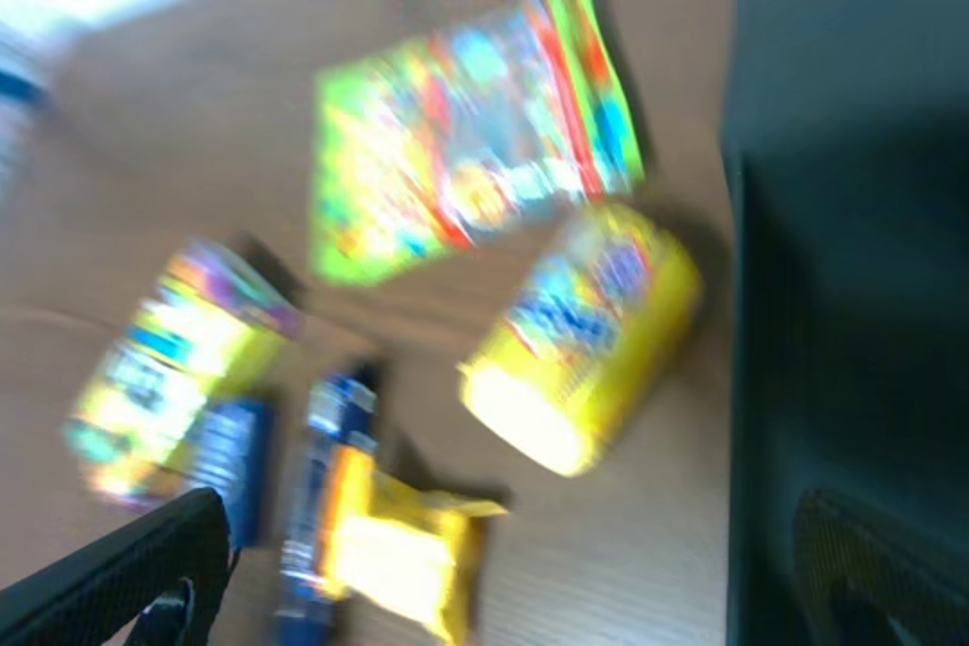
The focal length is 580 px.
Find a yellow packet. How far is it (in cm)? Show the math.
Position in the image: (410, 553)
Opposite edges: (337, 533), (474, 574)
Span in pixels = √((474 − 337)² + (574 − 533)²) = 143 px
Physical span ≈ 6.0 cm
Depth = focal length × physical span ÷ span in pixels = 580 × 6.0 ÷ 143 = 24.3 cm
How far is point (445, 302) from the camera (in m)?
0.305
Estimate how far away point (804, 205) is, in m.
0.201
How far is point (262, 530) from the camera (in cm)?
30.8
